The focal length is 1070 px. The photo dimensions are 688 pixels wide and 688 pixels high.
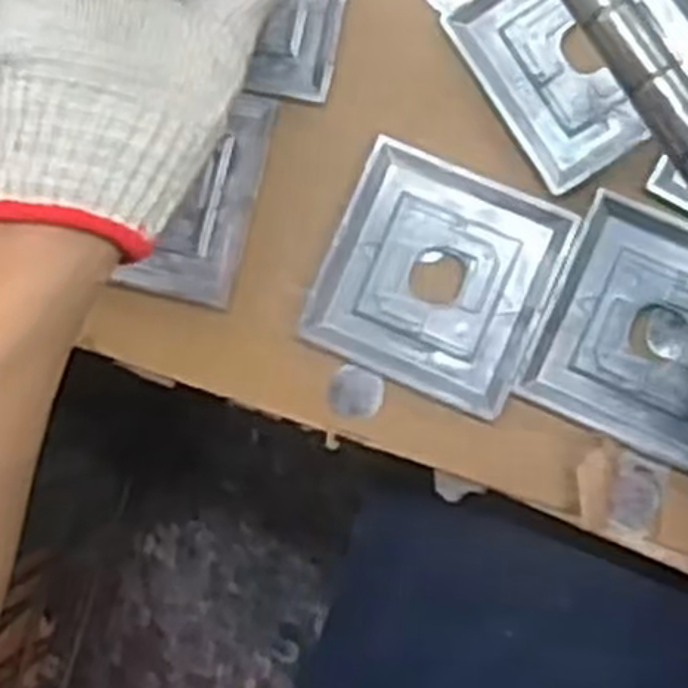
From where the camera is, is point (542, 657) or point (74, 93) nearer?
point (74, 93)

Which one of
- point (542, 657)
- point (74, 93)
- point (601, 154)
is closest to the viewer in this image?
point (74, 93)

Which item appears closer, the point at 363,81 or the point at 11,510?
the point at 11,510

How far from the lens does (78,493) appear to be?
92.5 centimetres

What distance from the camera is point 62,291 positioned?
354 mm

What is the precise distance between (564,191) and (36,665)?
81.1cm

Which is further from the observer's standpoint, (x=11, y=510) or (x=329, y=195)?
(x=329, y=195)

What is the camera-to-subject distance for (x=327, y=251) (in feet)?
1.47

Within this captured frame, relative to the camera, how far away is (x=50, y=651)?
1.06m

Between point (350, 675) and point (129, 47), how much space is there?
0.973 ft

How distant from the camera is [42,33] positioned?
0.34 m

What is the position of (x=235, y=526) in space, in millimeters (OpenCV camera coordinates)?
(-114, 191, 1169)

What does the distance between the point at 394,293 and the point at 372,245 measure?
0.02m

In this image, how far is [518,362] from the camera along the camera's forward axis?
43.4 centimetres

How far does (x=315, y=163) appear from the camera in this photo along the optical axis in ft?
1.46

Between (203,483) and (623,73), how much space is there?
900mm

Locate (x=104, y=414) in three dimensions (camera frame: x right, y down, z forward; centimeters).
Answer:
(-19.7, 5.6, 90.3)

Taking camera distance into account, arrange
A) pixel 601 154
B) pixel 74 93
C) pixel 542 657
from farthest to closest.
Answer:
pixel 542 657, pixel 601 154, pixel 74 93

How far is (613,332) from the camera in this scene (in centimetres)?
42.9

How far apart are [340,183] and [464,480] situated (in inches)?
5.22

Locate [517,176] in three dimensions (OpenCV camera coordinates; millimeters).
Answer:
(71, -69, 434)

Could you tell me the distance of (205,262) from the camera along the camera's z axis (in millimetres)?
458

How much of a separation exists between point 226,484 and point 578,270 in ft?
2.59
